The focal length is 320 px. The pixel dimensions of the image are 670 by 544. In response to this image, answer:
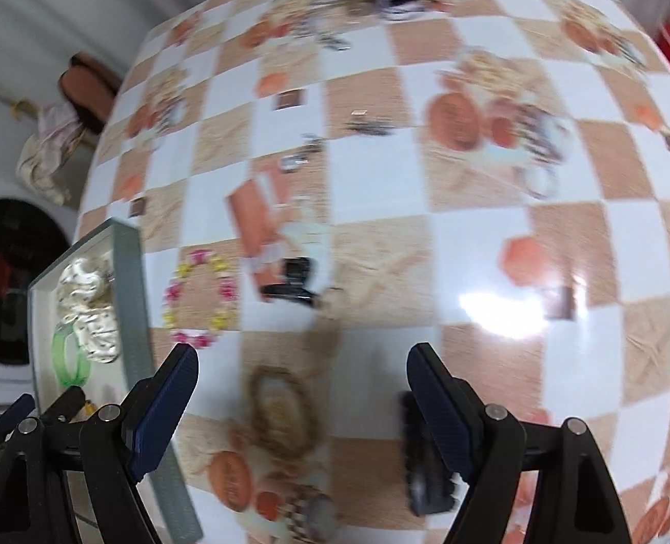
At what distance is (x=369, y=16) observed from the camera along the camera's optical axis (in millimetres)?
235

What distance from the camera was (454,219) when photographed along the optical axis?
7.09 inches

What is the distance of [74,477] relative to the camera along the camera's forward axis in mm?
219

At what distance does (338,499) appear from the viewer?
0.163m

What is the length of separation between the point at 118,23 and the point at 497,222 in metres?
0.893

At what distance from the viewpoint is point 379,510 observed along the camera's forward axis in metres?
0.155

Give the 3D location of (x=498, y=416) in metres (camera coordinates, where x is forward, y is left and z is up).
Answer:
(0.072, -0.046, -0.039)

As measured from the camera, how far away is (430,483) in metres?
0.145

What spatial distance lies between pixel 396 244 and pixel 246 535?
239 mm

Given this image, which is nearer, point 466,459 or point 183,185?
point 466,459

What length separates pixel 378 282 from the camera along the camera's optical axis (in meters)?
0.186

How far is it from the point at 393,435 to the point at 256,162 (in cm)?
21.6

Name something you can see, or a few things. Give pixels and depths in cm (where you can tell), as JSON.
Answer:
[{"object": "brown bead bracelet", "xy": [282, 410]}, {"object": "checkered bench", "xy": [490, 244], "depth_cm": 17.1}, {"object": "dark hair clip", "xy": [423, 459], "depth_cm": 15.1}, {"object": "black clip", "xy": [292, 280], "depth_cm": 20.0}]

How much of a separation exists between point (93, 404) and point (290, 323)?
0.232m

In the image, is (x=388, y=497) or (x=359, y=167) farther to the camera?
(x=359, y=167)

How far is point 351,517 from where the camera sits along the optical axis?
0.158 m

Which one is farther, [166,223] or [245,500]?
[166,223]

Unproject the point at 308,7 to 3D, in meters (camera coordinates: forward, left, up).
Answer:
(0.264, 0.021, 0.300)
